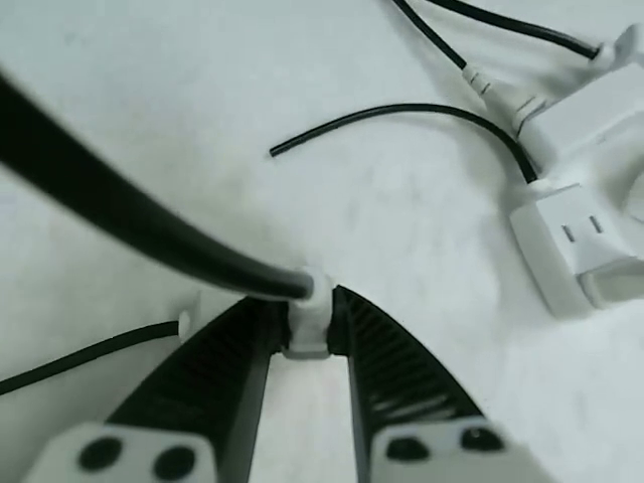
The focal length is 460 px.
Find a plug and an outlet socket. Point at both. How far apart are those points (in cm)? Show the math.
Plug: at (305, 330), depth ≈ 12.4 cm
Outlet socket: at (580, 242), depth ≈ 16.9 cm
Difference across the image ≈ 10.3 cm
Depth difference = 16.9 − 12.4 = 4.5 cm
Straight-line distance = √(difference across the image² + depth difference²) = √(10.3² + 4.5²) = 11.2 cm
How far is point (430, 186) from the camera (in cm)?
19.6
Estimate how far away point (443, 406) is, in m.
0.086
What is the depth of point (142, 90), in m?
0.209
